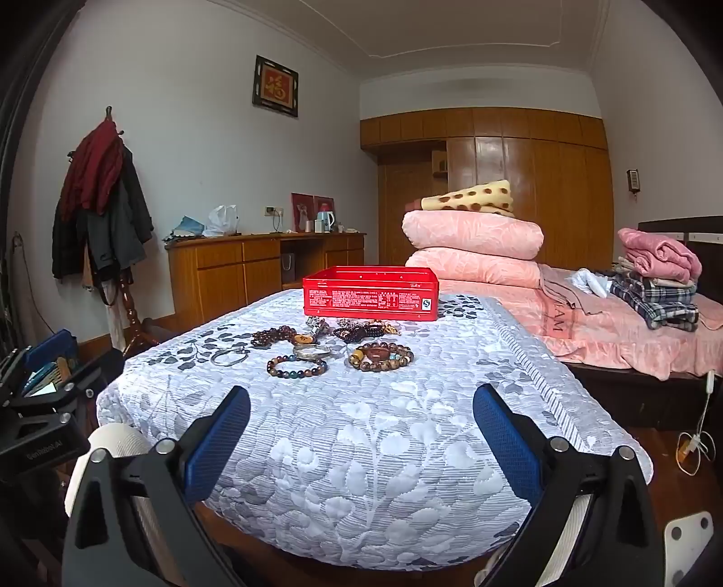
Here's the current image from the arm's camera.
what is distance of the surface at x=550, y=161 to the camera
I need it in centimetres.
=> 255.3
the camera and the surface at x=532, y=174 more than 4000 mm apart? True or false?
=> False.
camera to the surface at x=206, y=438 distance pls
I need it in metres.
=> 0.070
